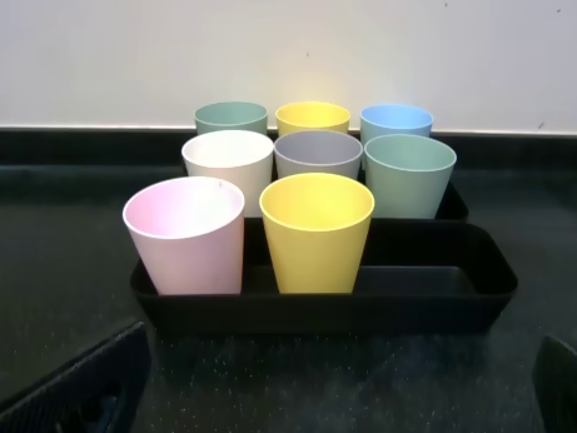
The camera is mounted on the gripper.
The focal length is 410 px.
If every pixel's x were replaced by width minus x, which side would the pink cup at (x=183, y=214) land on, left or right?
Answer:
right
Moving the black tray at (x=449, y=263) the greatest distance sideways to touch a side border, which border, left or right, would it touch?
Answer:
left
If the pink cup at (x=183, y=214) were pushed to the left in the image, would it end up nearer the photo's centre?
Answer:
no
